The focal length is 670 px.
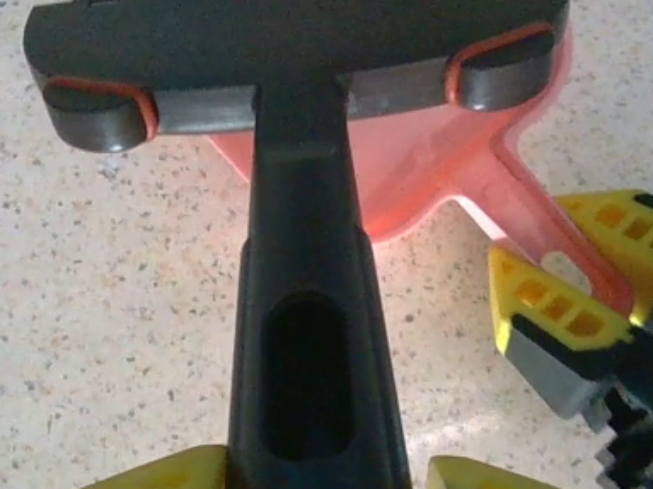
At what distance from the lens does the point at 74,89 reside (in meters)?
0.151

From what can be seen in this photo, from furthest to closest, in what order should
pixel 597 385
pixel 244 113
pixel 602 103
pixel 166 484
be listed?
pixel 602 103, pixel 597 385, pixel 244 113, pixel 166 484

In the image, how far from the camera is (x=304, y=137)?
130 mm

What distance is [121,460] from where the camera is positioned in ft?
0.879

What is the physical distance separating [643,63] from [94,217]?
0.799 feet

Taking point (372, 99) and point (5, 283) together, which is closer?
point (372, 99)

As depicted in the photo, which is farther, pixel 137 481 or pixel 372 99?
pixel 372 99

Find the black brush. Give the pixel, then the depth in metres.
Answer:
[307,2], 0.160 metres

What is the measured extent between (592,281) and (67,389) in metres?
0.206

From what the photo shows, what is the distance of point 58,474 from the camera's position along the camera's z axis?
0.865 ft

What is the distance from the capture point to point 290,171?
0.123m

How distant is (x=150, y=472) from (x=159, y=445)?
0.659ft

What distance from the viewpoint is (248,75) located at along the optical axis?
148mm

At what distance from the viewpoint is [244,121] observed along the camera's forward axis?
0.152 m

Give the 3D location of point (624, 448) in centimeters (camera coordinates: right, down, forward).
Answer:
(10.1, 6.9, 22.3)

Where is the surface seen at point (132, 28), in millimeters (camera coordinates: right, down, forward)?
(-47, -52, 159)

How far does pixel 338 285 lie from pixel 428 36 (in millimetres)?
75

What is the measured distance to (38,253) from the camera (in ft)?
0.829
